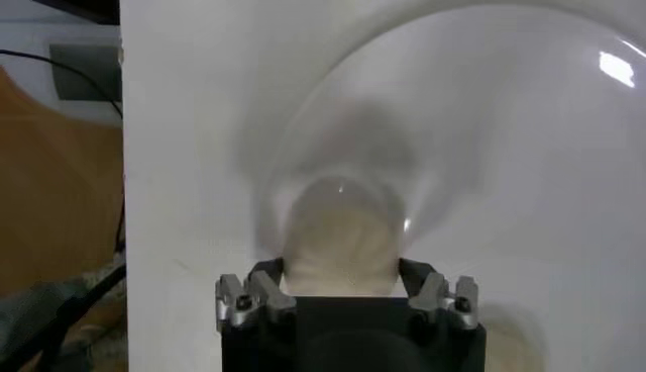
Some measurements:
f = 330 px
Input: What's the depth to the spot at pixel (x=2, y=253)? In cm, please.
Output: The camera is 101.2cm from the spot at pixel (x=2, y=253).
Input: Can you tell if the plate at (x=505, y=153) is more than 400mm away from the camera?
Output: no
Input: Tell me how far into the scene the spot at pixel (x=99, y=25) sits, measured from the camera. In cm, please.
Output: 71.8cm from the camera.
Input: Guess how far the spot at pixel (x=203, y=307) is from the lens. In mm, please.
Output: It's about 264mm away.
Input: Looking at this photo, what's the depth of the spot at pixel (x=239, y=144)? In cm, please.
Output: Depth: 24.9cm.
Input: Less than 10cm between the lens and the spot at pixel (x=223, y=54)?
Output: no
